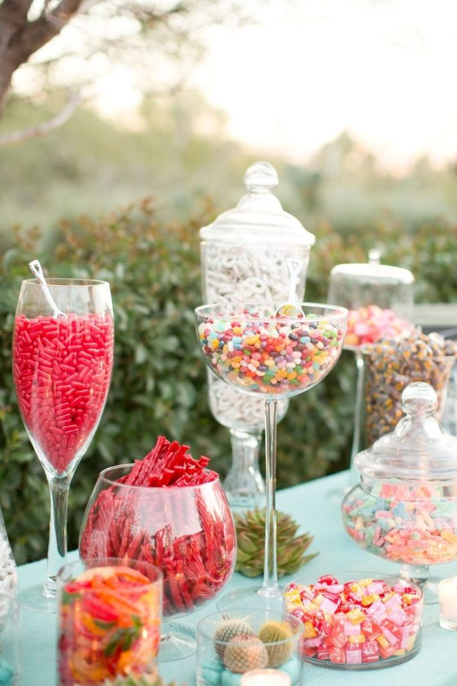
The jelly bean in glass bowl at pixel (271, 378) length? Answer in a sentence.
I'd say 0.41 m.
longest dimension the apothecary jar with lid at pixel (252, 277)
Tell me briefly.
0.57 m.
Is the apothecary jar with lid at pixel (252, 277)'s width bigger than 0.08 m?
yes
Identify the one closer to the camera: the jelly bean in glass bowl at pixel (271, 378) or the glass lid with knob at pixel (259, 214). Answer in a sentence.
The nearer one is the jelly bean in glass bowl.
